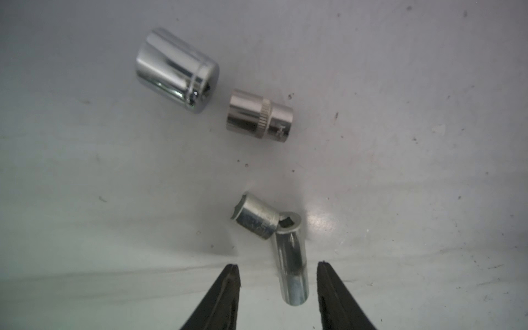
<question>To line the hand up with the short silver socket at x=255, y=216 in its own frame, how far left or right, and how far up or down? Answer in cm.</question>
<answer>Left 0.7cm, up 2.7cm</answer>
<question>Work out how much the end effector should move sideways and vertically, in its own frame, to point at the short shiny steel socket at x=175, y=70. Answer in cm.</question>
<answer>Left 3.3cm, up 8.6cm</answer>
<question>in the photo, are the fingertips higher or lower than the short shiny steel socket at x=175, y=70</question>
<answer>Lower</answer>
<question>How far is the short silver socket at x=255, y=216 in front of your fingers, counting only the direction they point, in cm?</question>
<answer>0.7cm</answer>
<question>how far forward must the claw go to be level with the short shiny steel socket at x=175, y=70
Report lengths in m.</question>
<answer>0.009m</answer>
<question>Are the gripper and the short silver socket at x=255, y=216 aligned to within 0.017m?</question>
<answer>No</answer>
